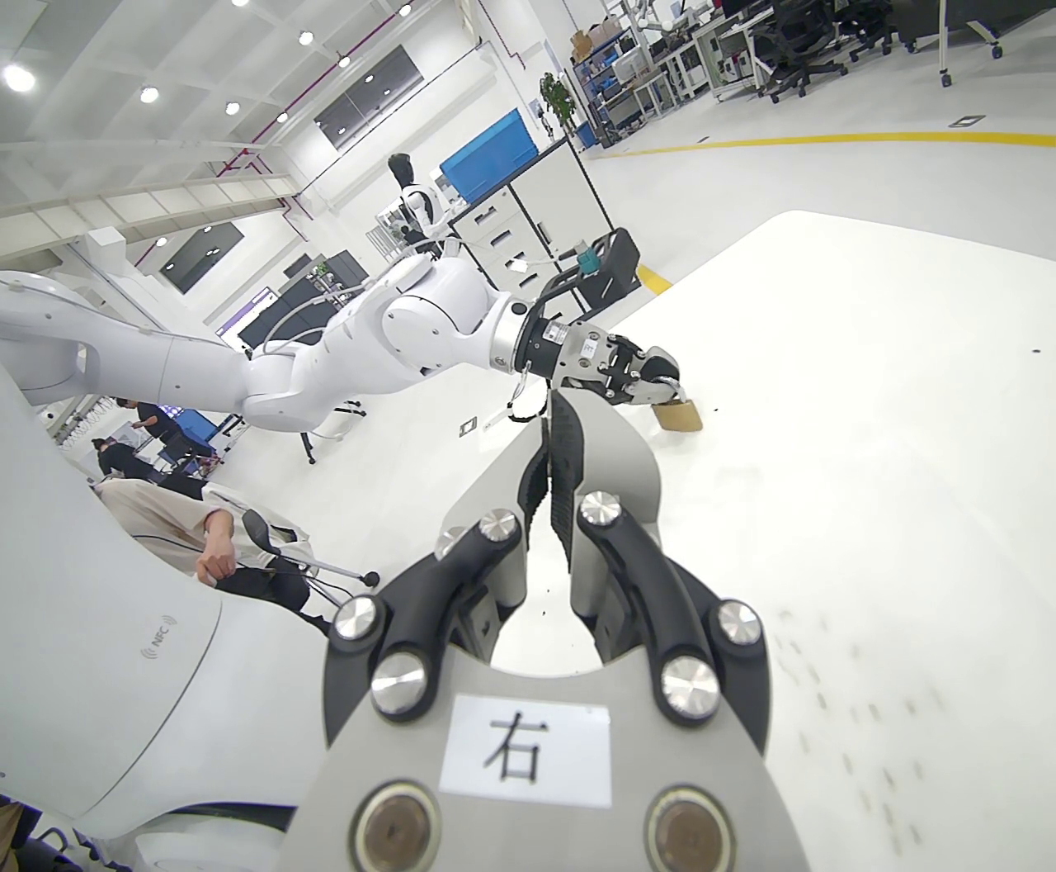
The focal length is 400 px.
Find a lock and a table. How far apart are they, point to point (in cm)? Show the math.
Lock: at (680, 416), depth ≈ 39.6 cm
Table: at (867, 348), depth ≈ 34.2 cm
Gap across the image ≈ 15.8 cm
Depth gap = 39.6 - 34.2 = 5.4 cm
Straight-line distance = sqrt(gap across the image^2 + depth gap^2) = sqrt(15.8^2 + 5.4^2) = 16.7 cm
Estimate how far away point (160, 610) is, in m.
0.319
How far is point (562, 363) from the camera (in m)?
0.376
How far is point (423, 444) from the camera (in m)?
2.542
